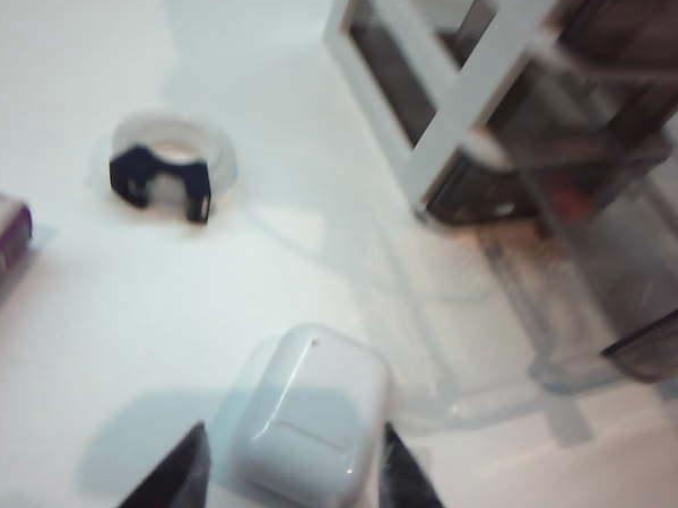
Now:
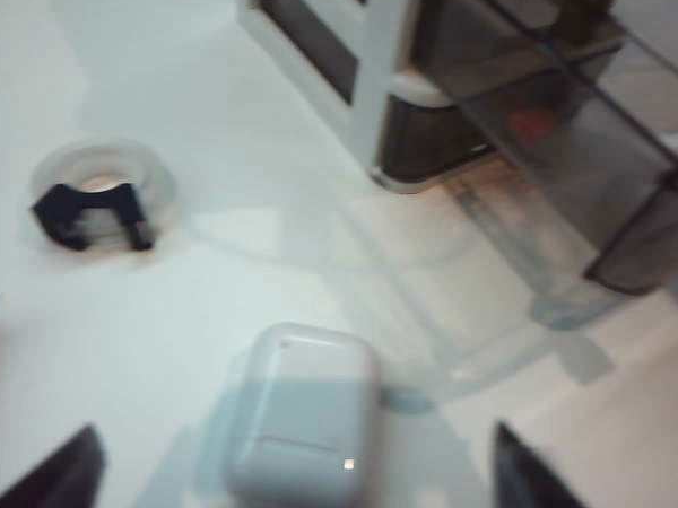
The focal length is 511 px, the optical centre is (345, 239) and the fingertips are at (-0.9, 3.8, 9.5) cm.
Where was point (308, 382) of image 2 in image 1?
[330, 382]
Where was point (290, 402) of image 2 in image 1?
[311, 396]
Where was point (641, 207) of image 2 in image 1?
out of view
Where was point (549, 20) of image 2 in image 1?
[605, 121]
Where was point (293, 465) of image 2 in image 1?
[302, 454]
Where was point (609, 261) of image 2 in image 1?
[632, 344]
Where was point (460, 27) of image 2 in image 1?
[535, 108]
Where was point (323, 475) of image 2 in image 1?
[327, 470]
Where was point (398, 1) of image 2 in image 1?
[495, 72]
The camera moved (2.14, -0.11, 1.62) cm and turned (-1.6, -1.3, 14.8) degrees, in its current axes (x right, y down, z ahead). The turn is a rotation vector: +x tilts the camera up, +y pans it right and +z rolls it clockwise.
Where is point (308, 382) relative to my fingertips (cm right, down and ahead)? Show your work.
Match in image 1: (330, 382)
Lens distortion: small
Without the rotation = (330, 382) rotated by (1.6, 1.3, -14.8) degrees = (376, 365)
Shift in x = 376 − 308 = 68 px
Pixels from centre = 376 − 345 = 31 px
Depth = (focal length × move right − pixels from centre × move ahead) / shift = (511 × 2.14 − 31 × 1.62) / 68 = (1093.54 − 50.22) / 68 = 1043.32 / 68 = 15.3 cm
Right of the camera = (x − centre x) × depth / focal length = (308 − 345) × 15.3 / 511 = -1.1 cm
Down from the camera = (y − centre y) × depth / focal length = (382 − 239) × 15.3 / 511 = 4.3 cm
From the fingertips = (right, down, depth) − fingertips = (-1.1, 4.3, 15.3) − (-0.9, 3.8, 9.5) = (-0.2, 0.5, 5.8) cm
Would the fingertips close on that exact spot? no
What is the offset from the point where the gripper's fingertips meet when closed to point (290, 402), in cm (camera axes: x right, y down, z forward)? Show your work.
Match in image 1: (311, 396)
Lens distortion: small
Without the rotation = (311, 396) rotated by (1.6, 1.3, -14.8) degrees = (362, 383)
Shift in x = 362 − 290 = 72 px
Pixels from centre = 362 − 345 = 17 px
Depth = (focal length × move right − pixels from centre × move ahead) / shift = (511 × 2.14 − 17 × 1.62) / 72 = (1093.54 − 27.54) / 72 = 1066 / 72 = 14.8 cm
Right of the camera = (x − centre x) × depth / focal length = (290 − 345) × 14.8 / 511 = -1.6 cm
Down from the camera = (y − centre y) × depth / focal length = (402 − 239) × 14.8 / 511 = 4.7 cm
From the fingertips = (right, down, depth) − fingertips = (-1.6, 4.7, 14.8) − (-0.9, 3.8, 9.5) = (-0.7, 0.9, 5.3) cm
Would the fingertips close on that exact spot? no
